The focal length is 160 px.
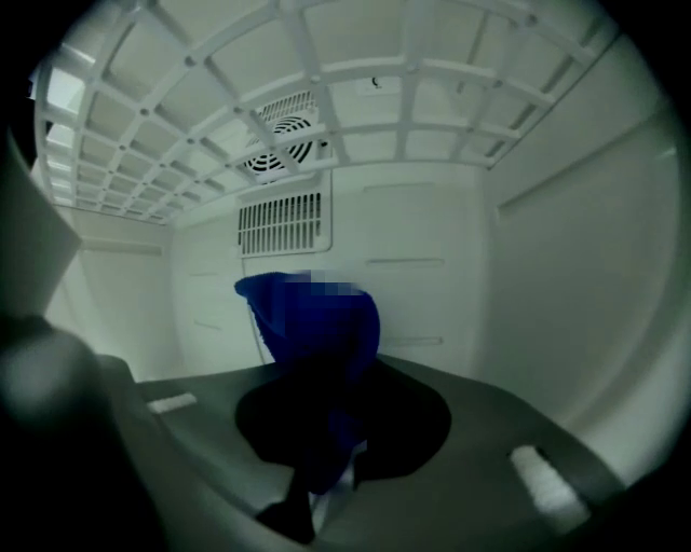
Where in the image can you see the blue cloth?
(312, 323)

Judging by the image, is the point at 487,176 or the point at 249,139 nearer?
the point at 487,176

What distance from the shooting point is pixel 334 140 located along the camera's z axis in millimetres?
76

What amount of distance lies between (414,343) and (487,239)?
0.096m

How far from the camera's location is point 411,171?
111mm

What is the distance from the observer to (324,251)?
12.9cm

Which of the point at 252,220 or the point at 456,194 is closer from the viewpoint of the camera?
the point at 456,194

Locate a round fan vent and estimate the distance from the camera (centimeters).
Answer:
(299, 151), 11.8 centimeters

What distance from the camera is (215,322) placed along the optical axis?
14.7 cm

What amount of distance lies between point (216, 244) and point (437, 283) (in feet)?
0.709

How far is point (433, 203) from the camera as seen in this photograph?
11.1cm

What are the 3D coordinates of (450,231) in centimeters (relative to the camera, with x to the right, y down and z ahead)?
(7.7, -3.2, 10.9)

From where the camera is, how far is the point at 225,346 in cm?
14.5

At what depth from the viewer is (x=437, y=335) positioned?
0.364 feet

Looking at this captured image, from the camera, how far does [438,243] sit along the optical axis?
111mm

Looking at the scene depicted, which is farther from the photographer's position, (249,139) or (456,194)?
(249,139)

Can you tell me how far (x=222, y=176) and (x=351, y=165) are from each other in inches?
6.09

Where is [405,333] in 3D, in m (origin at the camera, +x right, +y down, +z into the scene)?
(0.044, 0.046, 0.116)

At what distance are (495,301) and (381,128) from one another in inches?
5.16

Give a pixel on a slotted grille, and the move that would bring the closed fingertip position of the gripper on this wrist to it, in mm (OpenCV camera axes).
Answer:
(282,221), offset (-51, -99, 29)
